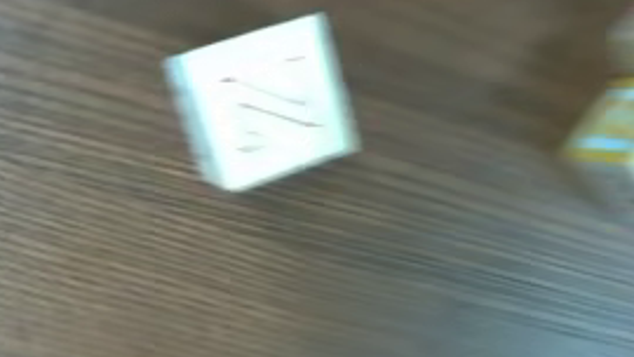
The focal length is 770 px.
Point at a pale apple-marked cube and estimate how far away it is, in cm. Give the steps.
Position in the image: (261, 90)
Edges: (244, 37), (287, 174)
Size in pixels = √((287 − 244)² + (174 − 37)²) = 144 px
Actual size ≈ 3.1 cm
Depth = focal length × actual size ÷ size in pixels = 770 × 3.1 ÷ 144 = 16.6 cm
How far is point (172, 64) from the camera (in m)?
0.19
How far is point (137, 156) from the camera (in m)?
0.19
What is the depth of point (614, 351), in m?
0.24
